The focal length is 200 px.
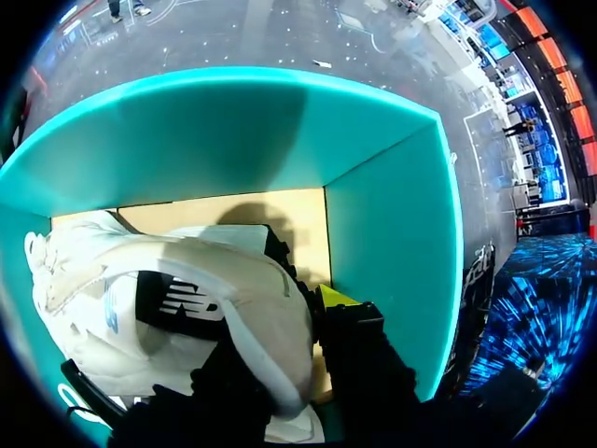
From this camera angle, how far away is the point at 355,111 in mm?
65

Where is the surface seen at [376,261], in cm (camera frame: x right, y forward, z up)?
(4.9, 12.3, -3.1)

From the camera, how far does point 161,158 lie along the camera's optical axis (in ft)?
0.24

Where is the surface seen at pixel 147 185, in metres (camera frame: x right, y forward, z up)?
(-0.103, 0.101, 0.020)

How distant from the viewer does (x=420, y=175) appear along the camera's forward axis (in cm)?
8.4

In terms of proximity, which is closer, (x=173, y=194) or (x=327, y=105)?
(x=327, y=105)

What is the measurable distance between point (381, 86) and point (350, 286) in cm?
29.9

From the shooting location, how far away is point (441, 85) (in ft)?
1.14

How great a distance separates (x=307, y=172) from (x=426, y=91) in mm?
394

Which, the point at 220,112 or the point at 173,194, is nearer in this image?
the point at 220,112

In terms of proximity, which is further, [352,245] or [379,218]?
[352,245]

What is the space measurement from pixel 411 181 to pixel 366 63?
0.953 feet

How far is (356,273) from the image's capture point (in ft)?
0.48

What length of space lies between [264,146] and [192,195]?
0.307 ft

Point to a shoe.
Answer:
[187,309]

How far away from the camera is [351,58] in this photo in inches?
9.46

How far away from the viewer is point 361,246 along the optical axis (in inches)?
5.51

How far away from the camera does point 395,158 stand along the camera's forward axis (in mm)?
98
